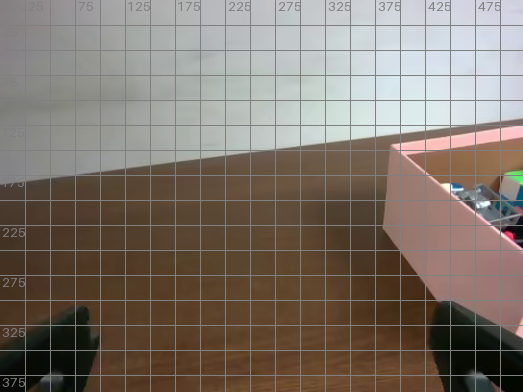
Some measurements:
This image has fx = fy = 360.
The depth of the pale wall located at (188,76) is 0.565 m.
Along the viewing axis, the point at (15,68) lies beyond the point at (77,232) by 0.080 m.
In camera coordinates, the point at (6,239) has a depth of 0.464 m.
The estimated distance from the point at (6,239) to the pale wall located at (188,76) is 0.345 m.
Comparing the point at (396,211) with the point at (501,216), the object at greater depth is the point at (396,211).
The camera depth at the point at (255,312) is 0.318 m.
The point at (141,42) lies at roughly 0.537 m from the camera.
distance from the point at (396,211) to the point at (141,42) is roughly 0.442 m
